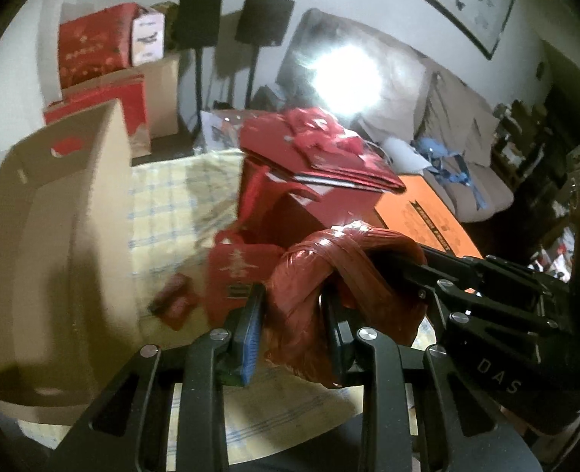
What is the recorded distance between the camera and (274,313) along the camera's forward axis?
100 mm

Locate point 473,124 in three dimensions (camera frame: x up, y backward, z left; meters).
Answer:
(0.772, -1.127, -1.281)

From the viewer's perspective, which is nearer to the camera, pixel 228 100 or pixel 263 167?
pixel 263 167

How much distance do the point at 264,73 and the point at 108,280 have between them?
3.703 feet

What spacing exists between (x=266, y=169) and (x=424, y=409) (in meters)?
0.21

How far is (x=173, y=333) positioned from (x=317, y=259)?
0.595ft

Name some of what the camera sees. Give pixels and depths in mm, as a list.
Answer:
- yellow checked tablecloth (174, 199): 297 mm
- small red packet (177, 301): 216 mm
- small red bag (238, 275): 190 mm

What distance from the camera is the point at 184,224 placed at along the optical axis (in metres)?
0.28

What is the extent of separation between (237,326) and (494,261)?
0.16 meters

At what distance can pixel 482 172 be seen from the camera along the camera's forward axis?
1269 mm

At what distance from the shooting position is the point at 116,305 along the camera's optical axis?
0.15 m

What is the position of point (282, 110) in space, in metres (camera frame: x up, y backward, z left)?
(0.507, -0.852, 0.034)

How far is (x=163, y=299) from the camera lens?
210 mm

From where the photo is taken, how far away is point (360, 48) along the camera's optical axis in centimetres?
69.5

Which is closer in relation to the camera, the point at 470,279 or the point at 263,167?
the point at 470,279

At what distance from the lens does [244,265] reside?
196 mm

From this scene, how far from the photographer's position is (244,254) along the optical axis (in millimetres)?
204

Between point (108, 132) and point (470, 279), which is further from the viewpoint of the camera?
point (108, 132)
